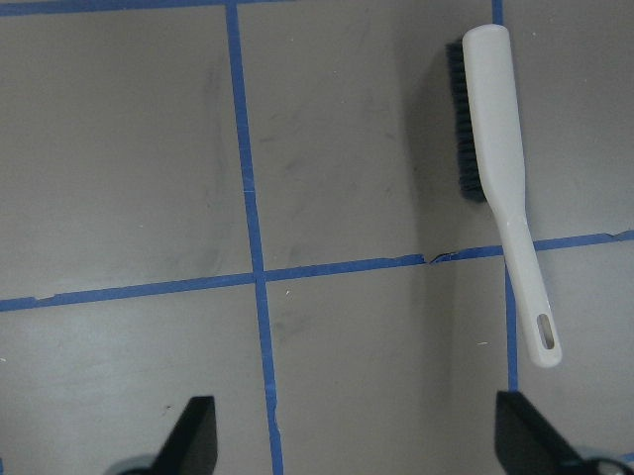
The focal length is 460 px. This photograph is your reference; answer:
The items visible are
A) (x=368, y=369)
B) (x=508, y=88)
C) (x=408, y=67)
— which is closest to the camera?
(x=508, y=88)

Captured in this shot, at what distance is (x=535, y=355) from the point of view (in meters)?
0.36

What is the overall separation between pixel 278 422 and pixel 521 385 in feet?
0.79

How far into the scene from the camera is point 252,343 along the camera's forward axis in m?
0.41

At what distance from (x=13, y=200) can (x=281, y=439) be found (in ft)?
1.02

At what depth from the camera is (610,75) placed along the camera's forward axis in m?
0.43

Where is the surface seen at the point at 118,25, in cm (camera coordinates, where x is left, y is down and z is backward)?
(16.1, -17.3, -37.0)

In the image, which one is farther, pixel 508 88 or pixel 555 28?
pixel 555 28

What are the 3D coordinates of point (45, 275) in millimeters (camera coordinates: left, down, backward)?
(229, 31, -385)

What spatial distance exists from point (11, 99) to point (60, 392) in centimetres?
24.8

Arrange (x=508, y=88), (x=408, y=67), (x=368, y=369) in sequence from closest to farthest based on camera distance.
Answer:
(x=508, y=88), (x=408, y=67), (x=368, y=369)

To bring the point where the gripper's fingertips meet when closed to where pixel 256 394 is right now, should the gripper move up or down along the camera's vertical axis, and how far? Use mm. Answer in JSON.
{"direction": "down", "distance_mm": 84}

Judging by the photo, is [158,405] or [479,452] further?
[479,452]

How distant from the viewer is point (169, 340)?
40.5 centimetres

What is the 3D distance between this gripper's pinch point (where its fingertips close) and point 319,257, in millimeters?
256

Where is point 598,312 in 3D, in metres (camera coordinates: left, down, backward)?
(-0.278, 0.073, -0.455)

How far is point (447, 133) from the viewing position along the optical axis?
414 mm

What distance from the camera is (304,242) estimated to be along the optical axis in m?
0.41

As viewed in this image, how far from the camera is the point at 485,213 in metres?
0.43

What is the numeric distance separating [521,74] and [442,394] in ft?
1.01

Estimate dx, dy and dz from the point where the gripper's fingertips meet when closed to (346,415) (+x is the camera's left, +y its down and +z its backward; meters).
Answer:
(-0.014, 0.109, -0.273)

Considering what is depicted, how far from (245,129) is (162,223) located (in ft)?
0.35

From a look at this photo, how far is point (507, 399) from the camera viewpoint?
0.14m

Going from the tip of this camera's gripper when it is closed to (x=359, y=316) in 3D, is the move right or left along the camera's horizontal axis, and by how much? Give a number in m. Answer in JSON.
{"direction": "right", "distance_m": 0.025}

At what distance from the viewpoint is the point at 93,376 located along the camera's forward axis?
1.312 ft

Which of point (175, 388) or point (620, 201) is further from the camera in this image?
point (620, 201)

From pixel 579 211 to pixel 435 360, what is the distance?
199 millimetres
